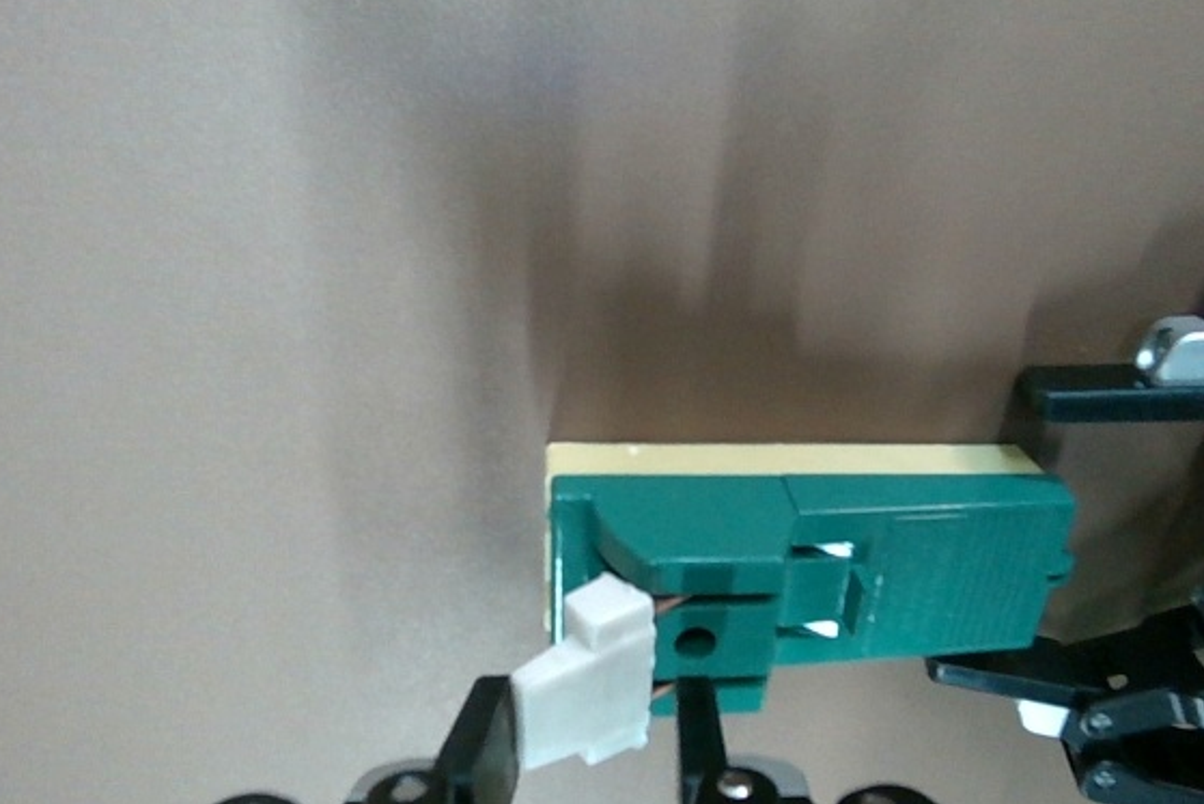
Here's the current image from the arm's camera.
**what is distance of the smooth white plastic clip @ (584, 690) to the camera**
Somewhere near 155 mm.

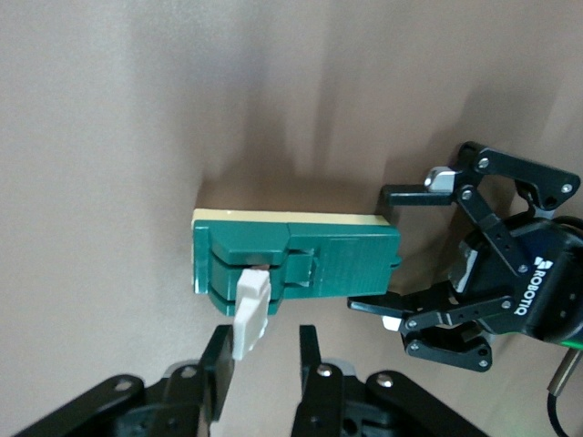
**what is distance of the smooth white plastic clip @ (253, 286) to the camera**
Somewhere near 161 mm.

